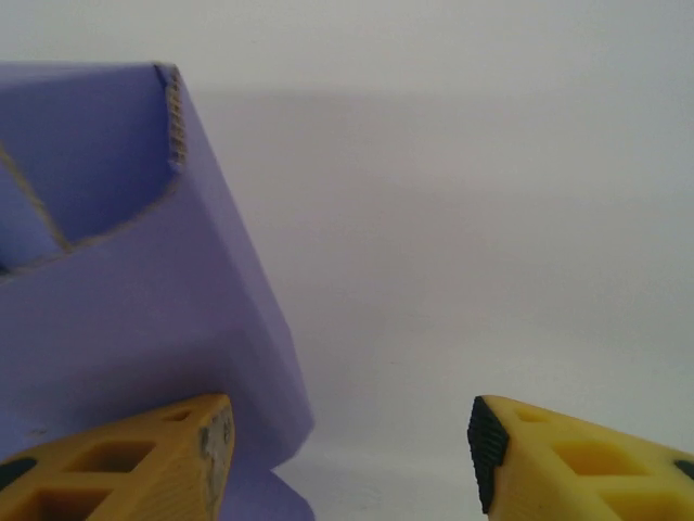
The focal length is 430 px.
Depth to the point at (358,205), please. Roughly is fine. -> about 31 centimeters
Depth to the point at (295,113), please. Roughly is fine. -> about 35 centimeters
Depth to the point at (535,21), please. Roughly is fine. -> about 37 centimeters
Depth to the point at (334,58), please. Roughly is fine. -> about 37 centimeters
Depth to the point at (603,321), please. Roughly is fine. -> about 26 centimeters
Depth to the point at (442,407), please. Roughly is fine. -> about 25 centimeters
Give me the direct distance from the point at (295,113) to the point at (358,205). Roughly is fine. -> about 11 centimeters
